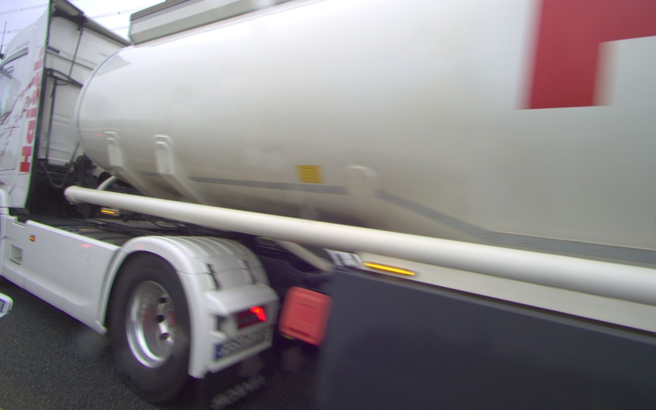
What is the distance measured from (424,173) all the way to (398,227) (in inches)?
18.0

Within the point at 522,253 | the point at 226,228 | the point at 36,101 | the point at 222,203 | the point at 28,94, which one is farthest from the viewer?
the point at 28,94

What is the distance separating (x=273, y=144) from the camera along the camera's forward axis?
6.86 feet

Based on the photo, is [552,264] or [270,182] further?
[270,182]

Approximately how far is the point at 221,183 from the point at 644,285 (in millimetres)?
2371

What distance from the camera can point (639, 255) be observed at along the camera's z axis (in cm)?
123

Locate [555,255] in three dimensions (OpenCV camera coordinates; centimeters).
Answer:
(95, 17, 142)

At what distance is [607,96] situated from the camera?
124 centimetres

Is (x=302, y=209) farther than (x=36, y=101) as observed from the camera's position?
No

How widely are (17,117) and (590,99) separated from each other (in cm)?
617

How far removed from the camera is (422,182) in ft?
5.18

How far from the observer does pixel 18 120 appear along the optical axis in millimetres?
4116

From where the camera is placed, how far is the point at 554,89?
116 centimetres

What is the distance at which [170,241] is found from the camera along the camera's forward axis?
12.2ft

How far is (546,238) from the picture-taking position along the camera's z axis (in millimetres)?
1484

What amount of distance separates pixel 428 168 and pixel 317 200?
819 mm

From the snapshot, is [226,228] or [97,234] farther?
[97,234]

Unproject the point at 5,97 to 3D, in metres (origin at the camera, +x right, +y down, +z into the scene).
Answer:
(-4.52, -1.57, 4.71)

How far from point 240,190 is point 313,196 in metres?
0.75

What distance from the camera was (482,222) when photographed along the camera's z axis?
5.13 ft

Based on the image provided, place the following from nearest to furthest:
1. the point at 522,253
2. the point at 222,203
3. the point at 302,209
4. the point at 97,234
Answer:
the point at 522,253 → the point at 302,209 → the point at 222,203 → the point at 97,234

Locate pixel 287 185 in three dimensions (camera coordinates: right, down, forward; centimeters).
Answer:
(-27, -18, 219)

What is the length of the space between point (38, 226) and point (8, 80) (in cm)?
246
